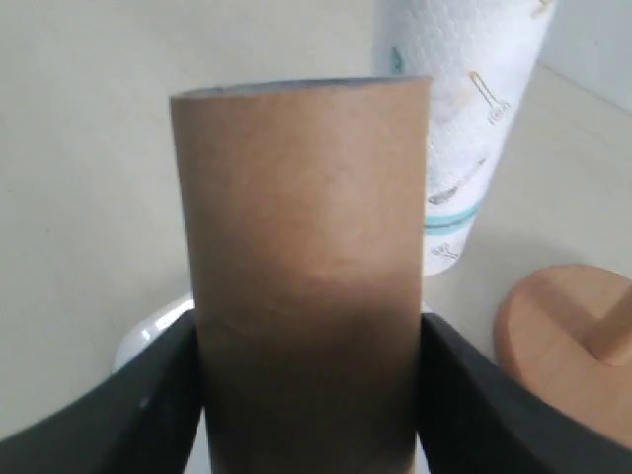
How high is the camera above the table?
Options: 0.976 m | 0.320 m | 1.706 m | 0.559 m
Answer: 0.320 m
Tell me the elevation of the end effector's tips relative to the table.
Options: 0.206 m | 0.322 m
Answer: 0.206 m
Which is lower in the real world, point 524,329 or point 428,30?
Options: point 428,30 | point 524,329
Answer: point 524,329
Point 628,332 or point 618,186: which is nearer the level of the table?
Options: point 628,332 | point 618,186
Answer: point 618,186
